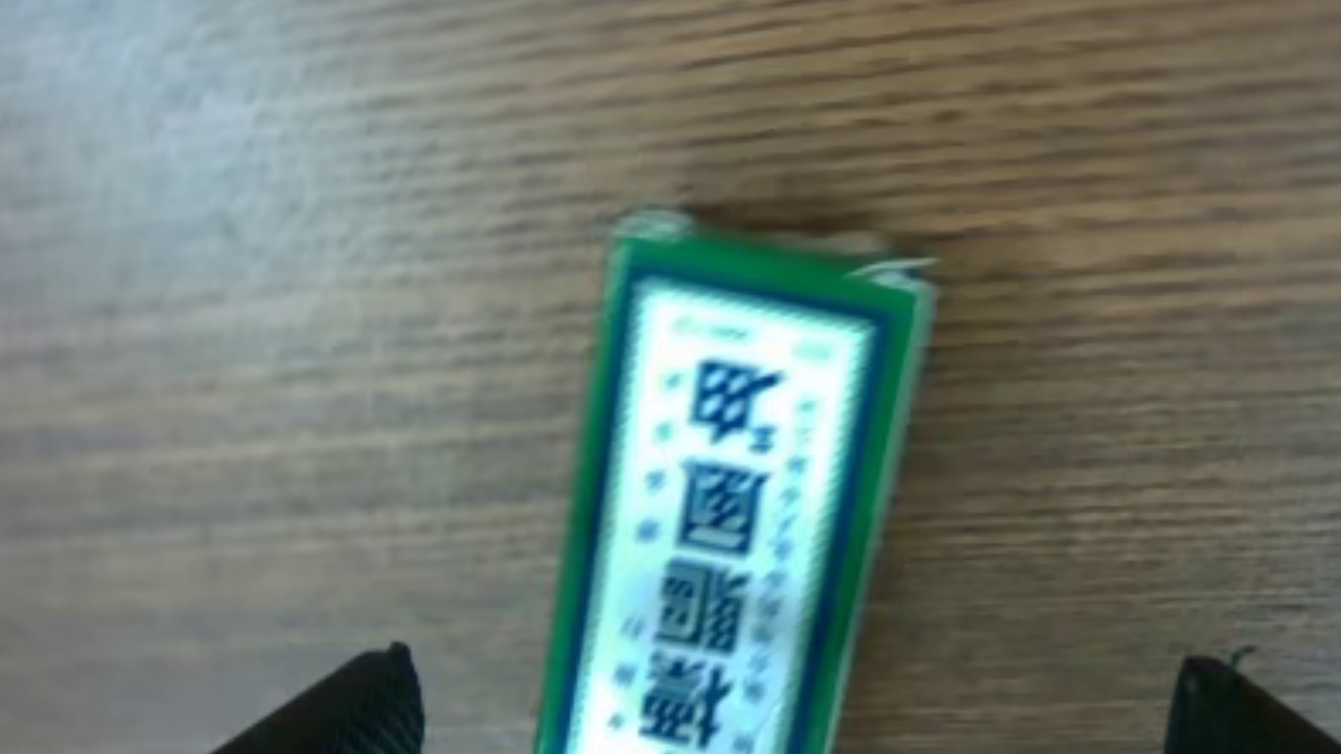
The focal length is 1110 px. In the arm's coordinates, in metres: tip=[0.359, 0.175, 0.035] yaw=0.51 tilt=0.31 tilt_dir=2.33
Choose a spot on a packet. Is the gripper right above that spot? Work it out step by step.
Packet: pixel (758, 354)
Going straight down, the gripper lands at: (801, 634)
Offset right in the picture ~ -0.004 m
Offset up in the picture ~ 0.028 m
Picture right, in the arm's axes = (cos(yaw), sin(yaw)) = (cos(0.51), sin(0.51)) = (0.873, 0.488)
Picture up, in the arm's axes = (-sin(yaw), cos(yaw)) = (-0.488, 0.873)
Move = offset right * picture right + offset up * picture up = -0.004 * (0.873, 0.488) + 0.028 * (-0.488, 0.873) = (-0.017, 0.022) m
New position = tip + move = (0.359, 0.175) + (-0.017, 0.022) = (0.342, 0.197) m
Length of the move = sqrt((-0.017)**2 + 0.022**2) = 0.028 m
Lined up (within 0.02 m)? 0.028 >= 0.02, so no
